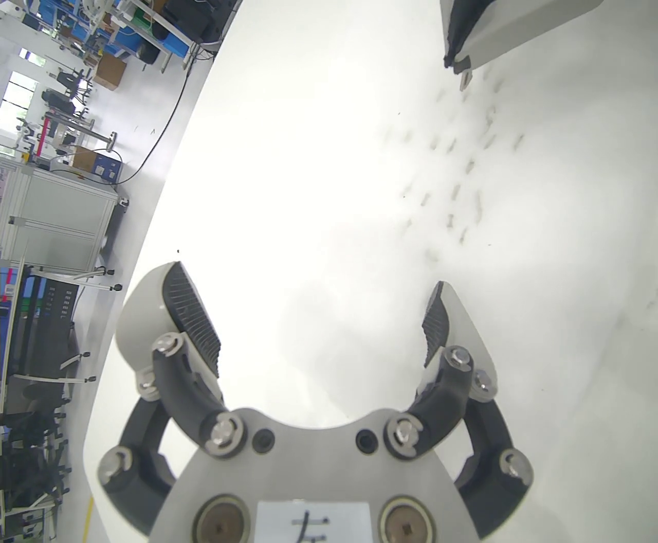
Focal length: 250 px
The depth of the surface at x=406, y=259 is 14 cm.
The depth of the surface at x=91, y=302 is 278 cm.
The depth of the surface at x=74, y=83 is 430 cm.
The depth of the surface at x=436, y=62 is 14 cm.
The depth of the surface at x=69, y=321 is 219 cm.
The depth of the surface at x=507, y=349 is 11 cm.
